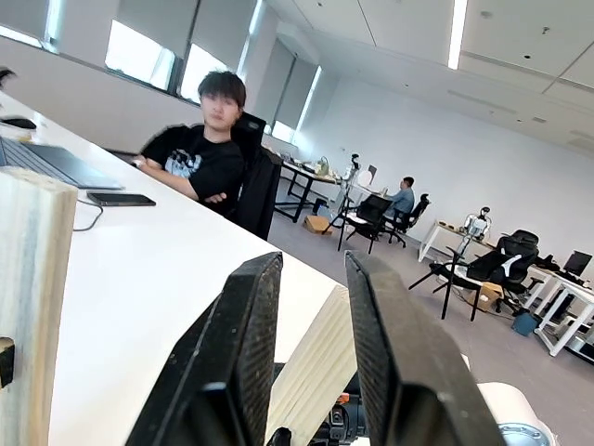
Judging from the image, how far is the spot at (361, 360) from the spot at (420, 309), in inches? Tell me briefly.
Going straight from the spot at (361, 360) to the spot at (420, 309) covers 0.8 in.
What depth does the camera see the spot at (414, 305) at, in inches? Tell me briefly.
Along the camera's viewing axis, the spot at (414, 305) is 2.6 in out.
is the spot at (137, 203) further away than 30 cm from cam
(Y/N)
Y
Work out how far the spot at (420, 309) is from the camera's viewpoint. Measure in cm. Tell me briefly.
The camera is separated from the spot at (420, 309) by 6.4 cm.
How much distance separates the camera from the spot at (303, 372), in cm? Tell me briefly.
Looking through the camera, the spot at (303, 372) is about 17.7 cm away.
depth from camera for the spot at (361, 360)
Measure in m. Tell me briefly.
The spot at (361, 360) is at a depth of 0.073 m.
